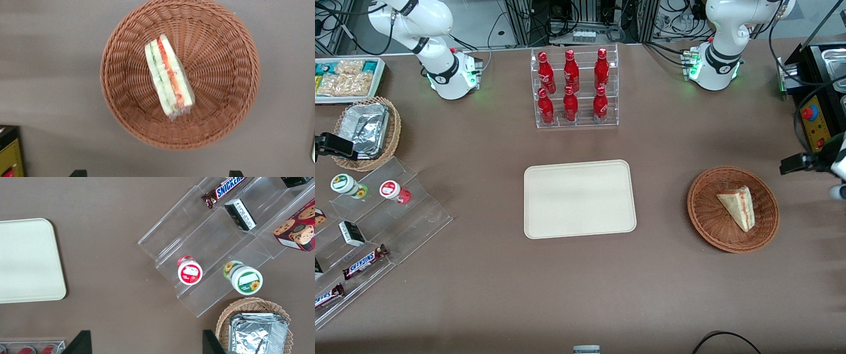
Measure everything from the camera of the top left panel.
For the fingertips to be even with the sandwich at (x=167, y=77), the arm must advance 24.5 cm.
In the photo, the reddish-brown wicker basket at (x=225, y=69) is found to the right of the gripper.
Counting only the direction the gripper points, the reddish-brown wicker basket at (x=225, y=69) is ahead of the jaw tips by 32.9 cm.
